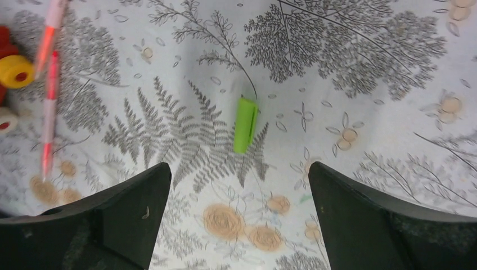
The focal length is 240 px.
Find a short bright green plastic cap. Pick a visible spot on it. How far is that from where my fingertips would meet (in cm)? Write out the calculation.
Where the fingertips would meet: at (239, 167), depth ≈ 14.9 cm
Short bright green plastic cap: at (246, 125), depth ≈ 18.1 cm
Ahead = object depth - fingertip depth = 18.1 - 14.9 = 3.2 cm
Right of the fingertips ≈ 0.5 cm
Down from the fingertips ≈ -2.8 cm
Straight-line distance = √(ahead² + right² + down²) = √(3.2² + 0.5² + (-2.8)²) = 4.3 cm
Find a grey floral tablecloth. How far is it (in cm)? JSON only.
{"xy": [349, 62], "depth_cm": 15.6}
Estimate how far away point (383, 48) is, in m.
0.149
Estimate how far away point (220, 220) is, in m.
0.225
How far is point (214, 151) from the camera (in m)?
0.203
